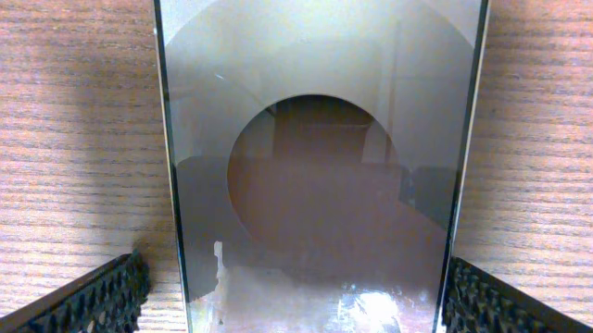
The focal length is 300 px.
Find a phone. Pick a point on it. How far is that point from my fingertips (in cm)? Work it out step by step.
Where the fingertips would meet: pixel (295, 273), depth ≈ 9.5 cm
Phone: pixel (320, 88), depth ≈ 8.0 cm
Forward = object depth - fingertip depth = 8.0 - 9.5 = -1.5 cm
Right of the fingertips ≈ 0.7 cm
Down from the fingertips ≈ -5.5 cm
Straight-line distance = √(forward² + right² + down²) = √((-1.5)² + 0.7² + (-5.5)²) = 5.7 cm
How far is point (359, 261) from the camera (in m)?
0.094
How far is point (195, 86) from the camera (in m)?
0.080
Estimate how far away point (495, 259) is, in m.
0.096
